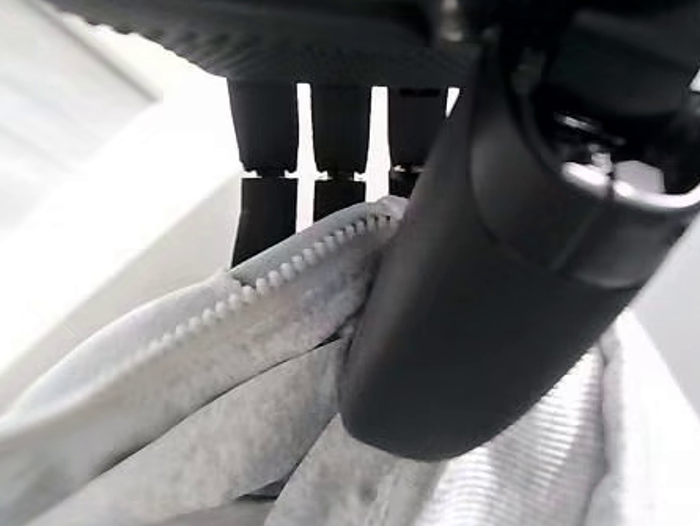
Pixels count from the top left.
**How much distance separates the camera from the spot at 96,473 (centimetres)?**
10.3 centimetres.

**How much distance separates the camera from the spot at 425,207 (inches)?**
2.4 inches.

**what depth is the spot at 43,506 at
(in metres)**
0.104 metres.

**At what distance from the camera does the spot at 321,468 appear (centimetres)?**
9.5 centimetres.

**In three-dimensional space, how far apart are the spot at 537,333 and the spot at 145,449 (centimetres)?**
8.0 centimetres.

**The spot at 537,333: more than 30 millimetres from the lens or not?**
Yes.

